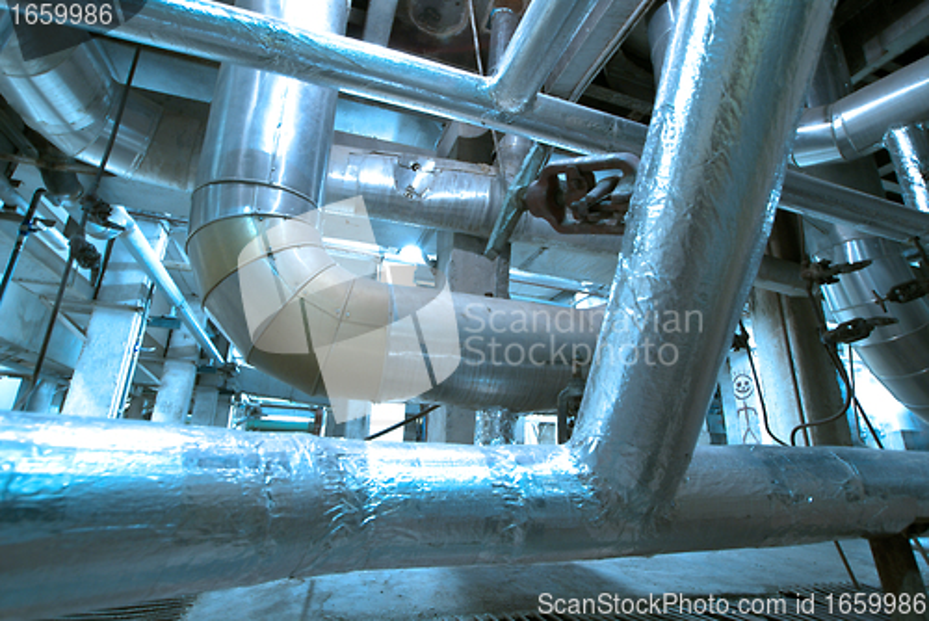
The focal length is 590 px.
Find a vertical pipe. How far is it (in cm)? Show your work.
Position in the image: (498, 51)
Endpoints: (500, 8), (511, 177)
Size in pixels = sqrt((511 - 500)^2 + (177 - 8)^2) = 169 px
Actual size: about 85.3 cm
Depth = focal length * actual size / size in pixels = 590 * 85.3 / 169 = 297.8 cm
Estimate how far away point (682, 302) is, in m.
1.28
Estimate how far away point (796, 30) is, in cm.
126.0
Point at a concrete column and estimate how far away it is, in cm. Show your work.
Position in the image: (114, 333)
Endpoints: (90, 415), (147, 222)
Size in pixels = sqrt((147 - 90)^2 + (415 - 222)^2) = 201 px
Actual size: about 140.8 cm
Depth = focal length * actual size / size in pixels = 590 * 140.8 / 201 = 413.3 cm
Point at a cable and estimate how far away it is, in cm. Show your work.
Position in the image: (82, 225)
Endpoints: (23, 404), (138, 47)
Size in pixels = sqrt((138 - 23)^2 + (404 - 47)^2) = 375 px
Actual size: about 152.1 cm
Depth = focal length * actual size / size in pixels = 590 * 152.1 / 375 = 239.3 cm
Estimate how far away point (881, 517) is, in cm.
155.7
